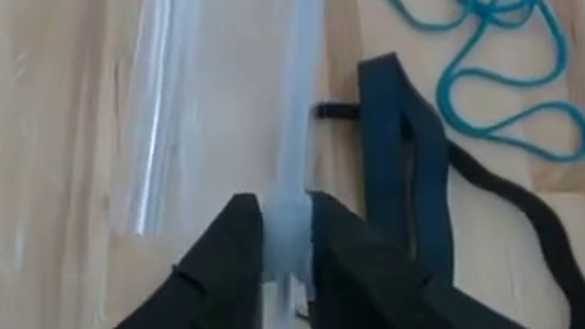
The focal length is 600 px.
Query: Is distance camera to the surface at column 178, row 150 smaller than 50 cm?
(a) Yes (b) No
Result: a
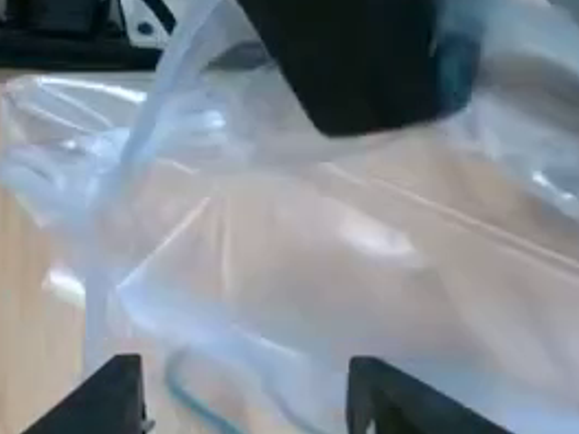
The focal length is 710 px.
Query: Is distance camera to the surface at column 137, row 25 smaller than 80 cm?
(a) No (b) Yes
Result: b
